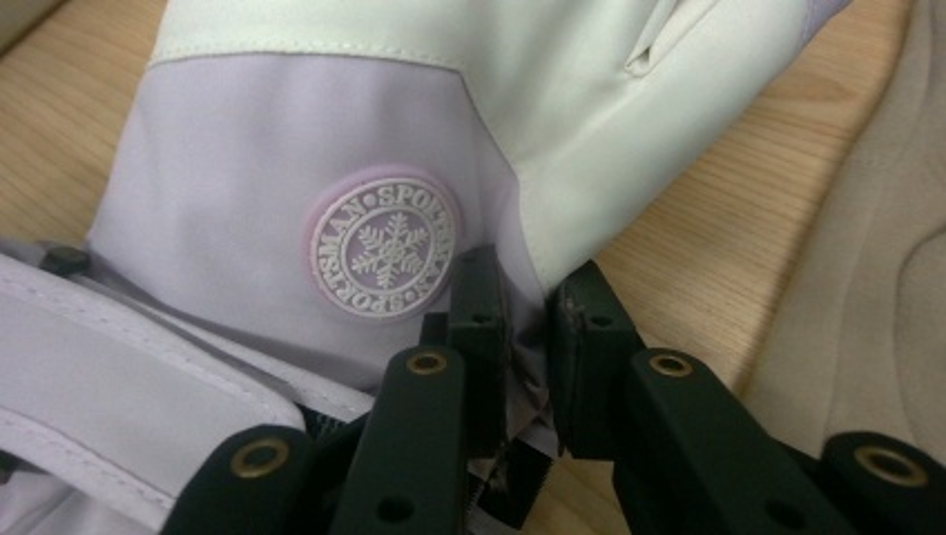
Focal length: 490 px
Does a 5 centimetres opening suffice to grasp the snowflake badge seen at (382, 241) across its width?
Options: Yes | No
Answer: Yes
